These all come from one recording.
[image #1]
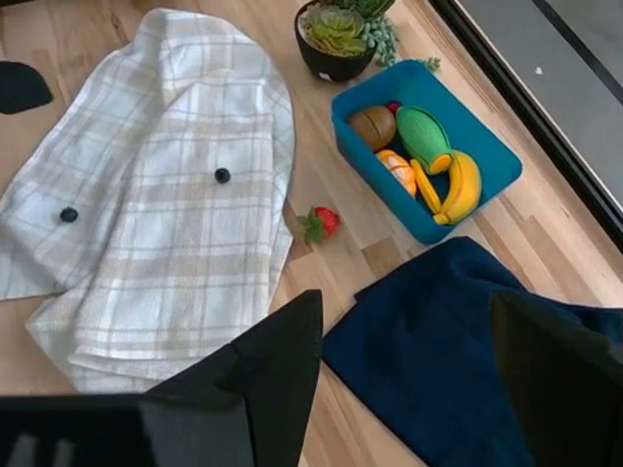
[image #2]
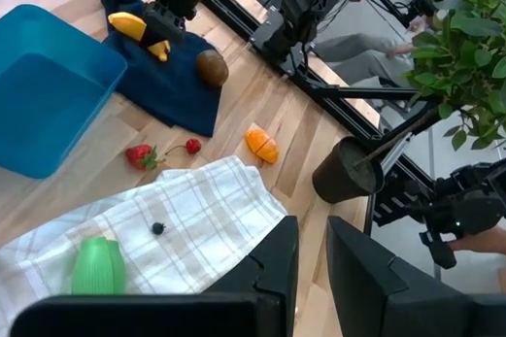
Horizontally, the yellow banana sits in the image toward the left.
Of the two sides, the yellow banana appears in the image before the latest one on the right.
